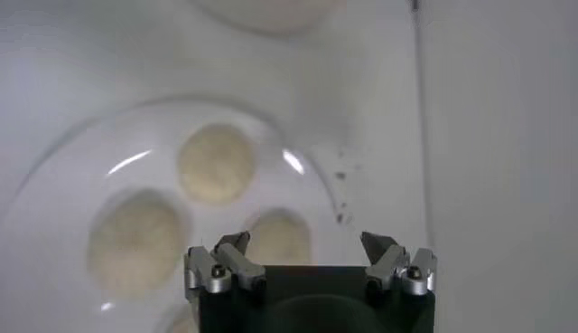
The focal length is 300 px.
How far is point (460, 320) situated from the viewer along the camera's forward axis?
1.287 feet

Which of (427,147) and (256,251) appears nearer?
(256,251)

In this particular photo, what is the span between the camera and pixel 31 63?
283 mm

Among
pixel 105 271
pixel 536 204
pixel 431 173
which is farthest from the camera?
pixel 431 173

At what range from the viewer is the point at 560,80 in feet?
1.021

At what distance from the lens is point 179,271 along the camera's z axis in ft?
0.972

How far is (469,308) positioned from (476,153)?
203 millimetres

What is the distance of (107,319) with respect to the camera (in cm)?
27.0

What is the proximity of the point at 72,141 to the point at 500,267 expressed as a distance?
481mm

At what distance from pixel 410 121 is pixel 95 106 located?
0.391 metres

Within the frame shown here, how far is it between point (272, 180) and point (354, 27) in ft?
0.831

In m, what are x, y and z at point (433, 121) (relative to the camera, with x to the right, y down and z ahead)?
(0.210, -0.069, 0.440)

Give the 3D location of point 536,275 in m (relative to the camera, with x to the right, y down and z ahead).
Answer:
(0.260, 0.115, 0.313)

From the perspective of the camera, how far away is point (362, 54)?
417mm

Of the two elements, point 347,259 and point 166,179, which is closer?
point 166,179

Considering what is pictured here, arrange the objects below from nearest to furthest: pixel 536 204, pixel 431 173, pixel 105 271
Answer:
pixel 105 271
pixel 536 204
pixel 431 173

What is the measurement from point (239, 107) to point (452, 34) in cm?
36.3

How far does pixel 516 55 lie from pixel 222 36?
35.8 cm

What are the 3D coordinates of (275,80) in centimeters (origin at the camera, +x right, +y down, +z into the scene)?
(-2.0, -10.7, 36.6)

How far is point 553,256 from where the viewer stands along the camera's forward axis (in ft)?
0.989

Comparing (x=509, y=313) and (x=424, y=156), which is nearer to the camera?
(x=509, y=313)

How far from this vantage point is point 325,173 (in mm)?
362

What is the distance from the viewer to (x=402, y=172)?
1.338ft
